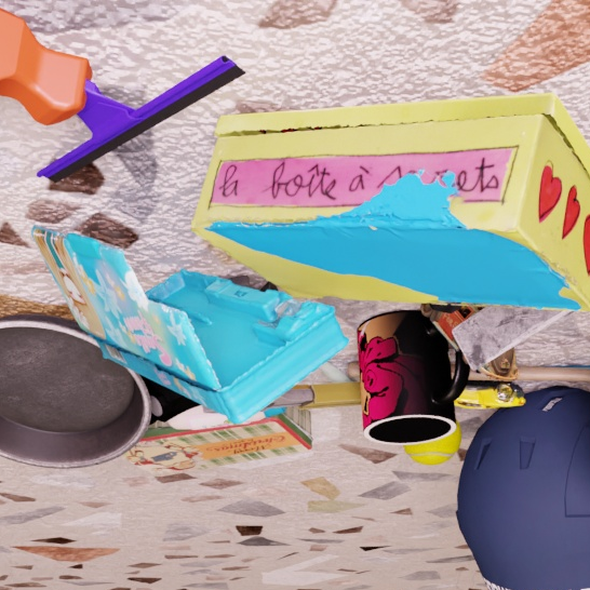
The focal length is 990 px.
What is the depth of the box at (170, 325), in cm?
65.6
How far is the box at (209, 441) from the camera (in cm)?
108.0
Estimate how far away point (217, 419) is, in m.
0.95
